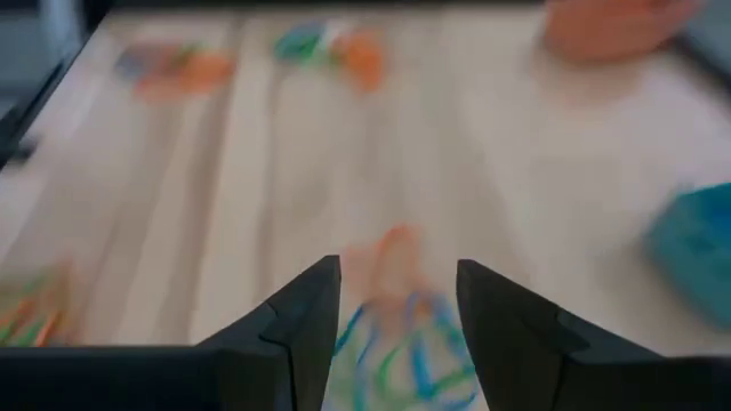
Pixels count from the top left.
1. Which way to the corner teal basket located at (689, 238) from the tool tip, left or right? Tell me briefly.
I'd say right.
2. How much more forward travel do the fingers need to be level with the corner teal basket located at (689, 238) in meters? No need to be exact. Tell me briefly.
Looks like 0.12 m.
